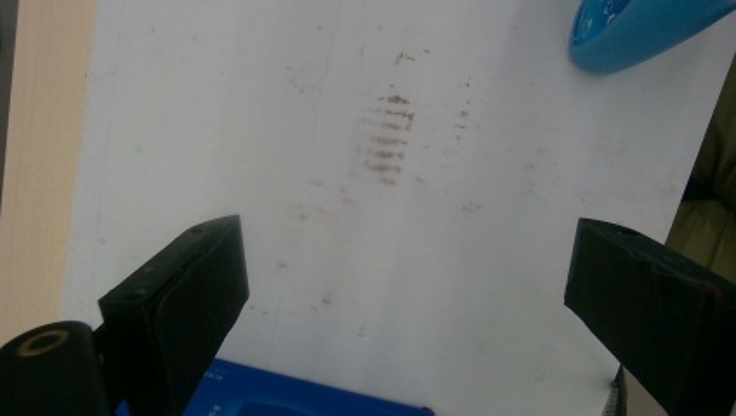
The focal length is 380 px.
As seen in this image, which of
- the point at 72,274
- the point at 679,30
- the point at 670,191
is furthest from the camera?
the point at 72,274

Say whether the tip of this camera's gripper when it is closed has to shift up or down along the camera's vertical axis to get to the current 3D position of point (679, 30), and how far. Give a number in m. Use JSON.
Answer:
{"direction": "up", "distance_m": 0.105}

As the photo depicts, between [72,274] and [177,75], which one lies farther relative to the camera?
[72,274]

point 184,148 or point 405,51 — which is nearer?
point 405,51

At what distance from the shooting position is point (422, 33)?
0.296 metres

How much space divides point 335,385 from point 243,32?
1.036ft

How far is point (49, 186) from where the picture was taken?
0.356 meters

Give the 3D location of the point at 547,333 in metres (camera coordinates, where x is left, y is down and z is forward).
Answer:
(-0.153, 0.107, 0.321)

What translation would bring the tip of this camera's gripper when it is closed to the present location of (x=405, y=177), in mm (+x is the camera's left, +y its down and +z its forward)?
(-21, -33, 198)

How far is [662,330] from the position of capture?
6.6 cm

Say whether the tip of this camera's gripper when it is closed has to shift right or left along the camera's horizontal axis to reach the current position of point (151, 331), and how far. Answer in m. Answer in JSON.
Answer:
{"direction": "left", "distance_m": 0.043}

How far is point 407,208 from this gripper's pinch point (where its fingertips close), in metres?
0.203

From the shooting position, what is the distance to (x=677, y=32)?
8.18 inches

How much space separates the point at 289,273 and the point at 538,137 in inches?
9.32

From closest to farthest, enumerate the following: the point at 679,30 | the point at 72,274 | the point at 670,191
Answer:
the point at 679,30 < the point at 670,191 < the point at 72,274

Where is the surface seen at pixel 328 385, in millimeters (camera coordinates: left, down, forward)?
(36, 162, 342)

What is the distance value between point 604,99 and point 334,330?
0.293m

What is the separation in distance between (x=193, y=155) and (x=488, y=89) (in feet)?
0.825

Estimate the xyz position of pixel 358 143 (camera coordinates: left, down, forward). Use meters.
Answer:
(0.008, -0.054, 0.311)

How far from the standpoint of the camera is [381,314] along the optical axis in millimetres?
329

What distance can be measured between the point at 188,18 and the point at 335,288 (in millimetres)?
257

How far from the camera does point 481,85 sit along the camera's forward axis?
0.977 feet

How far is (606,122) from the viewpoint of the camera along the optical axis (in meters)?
0.295

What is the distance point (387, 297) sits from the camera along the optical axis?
0.326 metres

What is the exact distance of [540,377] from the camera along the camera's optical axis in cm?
32.7

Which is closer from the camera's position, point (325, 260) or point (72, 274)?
point (325, 260)

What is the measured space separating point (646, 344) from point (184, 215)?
0.338 m
